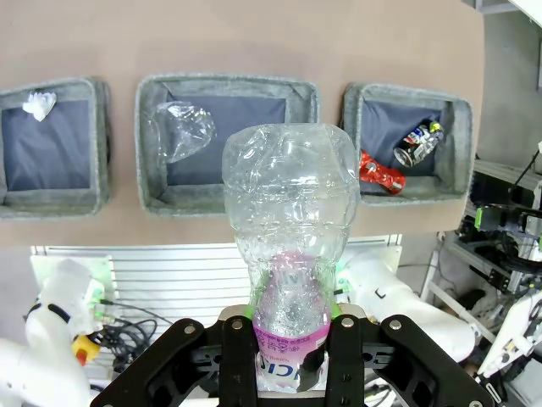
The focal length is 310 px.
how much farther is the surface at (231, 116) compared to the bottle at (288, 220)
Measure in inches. approx. 15.9 inches
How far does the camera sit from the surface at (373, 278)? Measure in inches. approx. 29.8 inches
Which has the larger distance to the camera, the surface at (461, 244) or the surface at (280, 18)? the surface at (461, 244)
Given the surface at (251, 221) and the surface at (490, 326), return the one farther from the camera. the surface at (490, 326)
